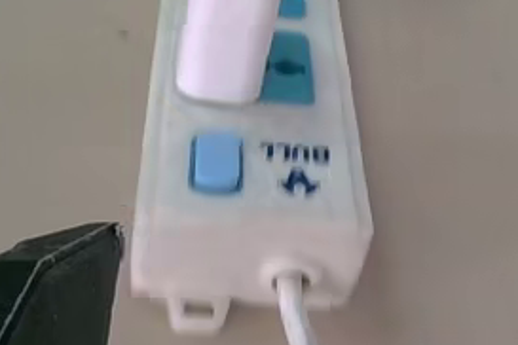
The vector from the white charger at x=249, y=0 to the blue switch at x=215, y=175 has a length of 41 mm.
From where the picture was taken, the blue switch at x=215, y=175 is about 174 mm away.
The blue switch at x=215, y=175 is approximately 12 mm in width.
